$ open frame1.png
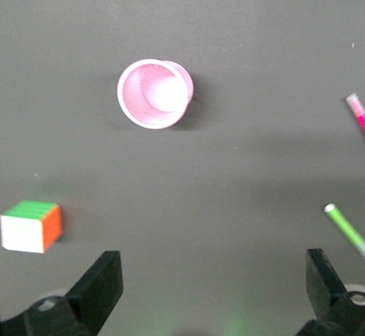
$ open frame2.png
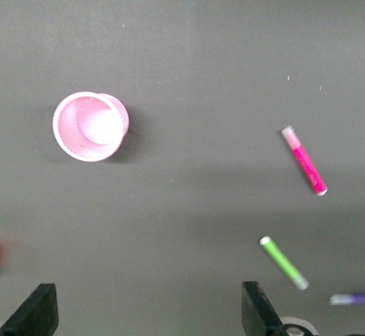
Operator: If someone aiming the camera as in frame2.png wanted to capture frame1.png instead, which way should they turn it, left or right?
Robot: left
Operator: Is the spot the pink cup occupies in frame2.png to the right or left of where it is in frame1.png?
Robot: left
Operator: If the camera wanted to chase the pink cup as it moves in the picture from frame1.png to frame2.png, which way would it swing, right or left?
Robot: left
